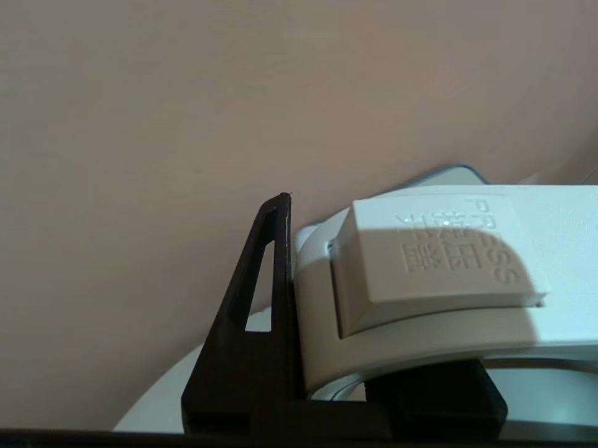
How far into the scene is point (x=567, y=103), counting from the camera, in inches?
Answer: The camera is 17.6 inches from point (x=567, y=103).
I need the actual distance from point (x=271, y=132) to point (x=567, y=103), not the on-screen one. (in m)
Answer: I get 0.347 meters.
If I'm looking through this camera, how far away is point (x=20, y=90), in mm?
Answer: Somewhere near 223 millimeters.
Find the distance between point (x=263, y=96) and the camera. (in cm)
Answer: I'd say 28.8 centimeters.
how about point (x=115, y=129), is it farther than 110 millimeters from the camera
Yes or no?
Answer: Yes.
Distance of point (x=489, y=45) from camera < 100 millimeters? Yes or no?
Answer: No.
